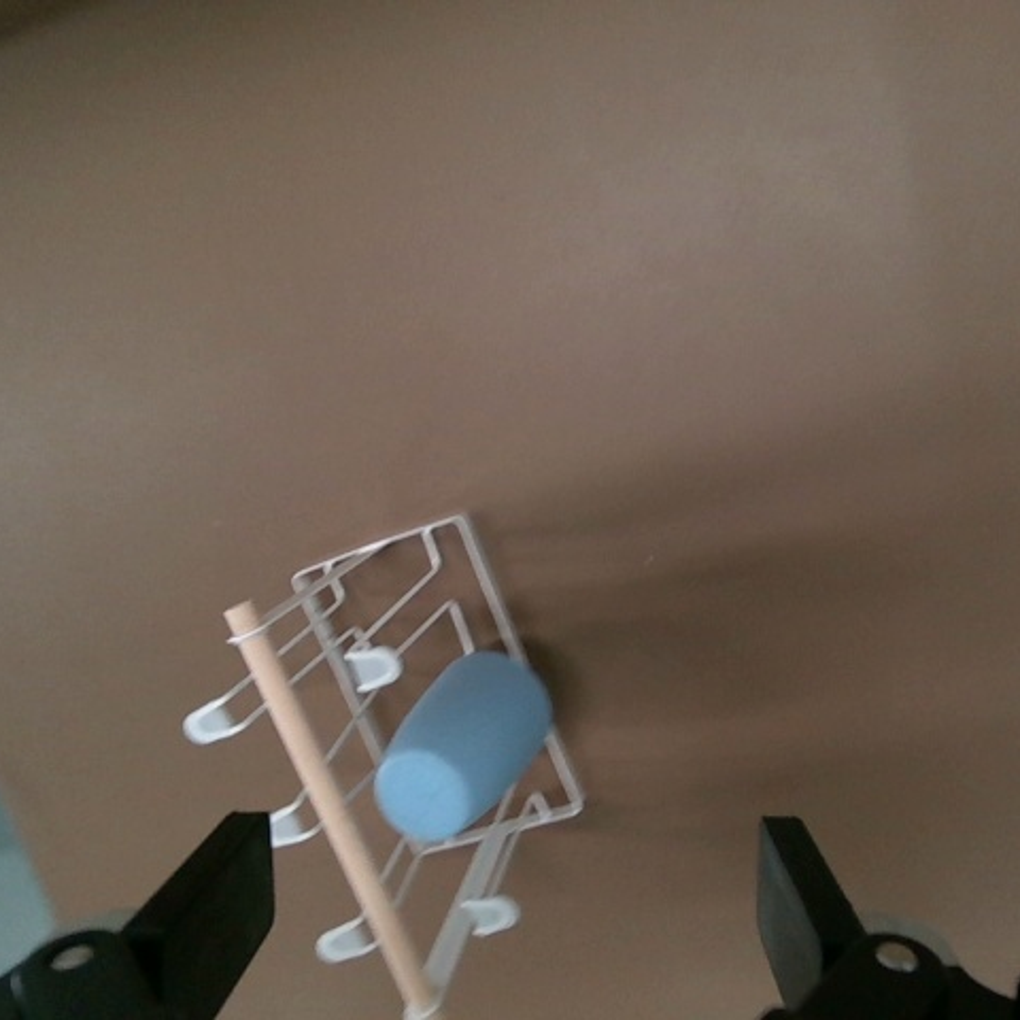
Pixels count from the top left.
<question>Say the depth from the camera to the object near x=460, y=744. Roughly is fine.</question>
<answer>About 17 inches.</answer>
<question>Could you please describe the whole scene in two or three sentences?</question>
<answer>A white wire rack with pale rounded tips and a light wooden rod along one side sits on a plain brown surface, with a blue, roughly cylindrical object resting in it. Two dark gripper fingers reach in from the lower corners, and soft shadows stretch to the right of the rack. A bit of something pale blue-green shows at the left edge.</answer>
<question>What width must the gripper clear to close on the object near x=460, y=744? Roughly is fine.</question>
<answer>About 3 inches.</answer>
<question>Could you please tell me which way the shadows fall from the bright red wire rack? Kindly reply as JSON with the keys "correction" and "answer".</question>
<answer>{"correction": "The wire rack is white, not bright red.", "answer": "The shadows fall toward the right of the image."}</answer>
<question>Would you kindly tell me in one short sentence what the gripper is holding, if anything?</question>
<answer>The gripper's fingers are open and hold nothing.</answer>
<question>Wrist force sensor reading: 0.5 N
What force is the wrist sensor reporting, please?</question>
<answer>0.5 N</answer>
